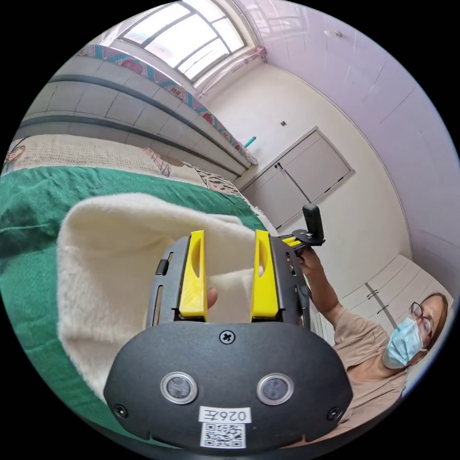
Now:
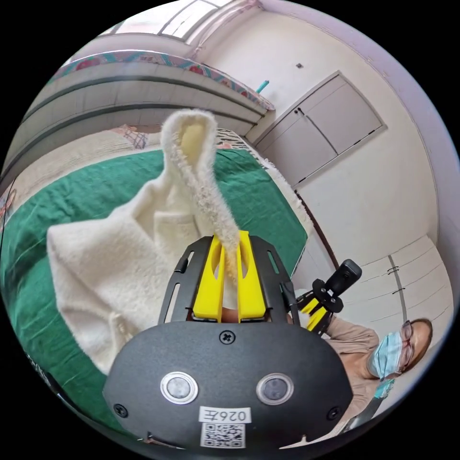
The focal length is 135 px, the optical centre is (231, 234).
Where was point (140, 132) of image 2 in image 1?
[164, 161]
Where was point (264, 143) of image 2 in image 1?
[246, 194]
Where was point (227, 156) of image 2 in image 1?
[231, 201]
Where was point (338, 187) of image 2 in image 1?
hidden
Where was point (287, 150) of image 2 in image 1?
[266, 200]
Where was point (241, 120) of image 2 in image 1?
[229, 171]
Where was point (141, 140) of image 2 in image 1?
[166, 168]
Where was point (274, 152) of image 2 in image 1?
[254, 202]
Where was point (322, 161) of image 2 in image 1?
[296, 209]
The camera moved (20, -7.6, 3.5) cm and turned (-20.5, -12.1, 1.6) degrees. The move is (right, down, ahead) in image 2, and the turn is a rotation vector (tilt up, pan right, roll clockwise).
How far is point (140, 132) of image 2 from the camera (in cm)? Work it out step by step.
In image 1: (164, 161)
Lens distortion: too large to triangulate
Estimated depth: about 45.7 cm
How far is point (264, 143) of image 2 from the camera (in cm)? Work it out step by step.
In image 1: (246, 194)
Lens distortion: too large to triangulate
Estimated depth: about 226.9 cm
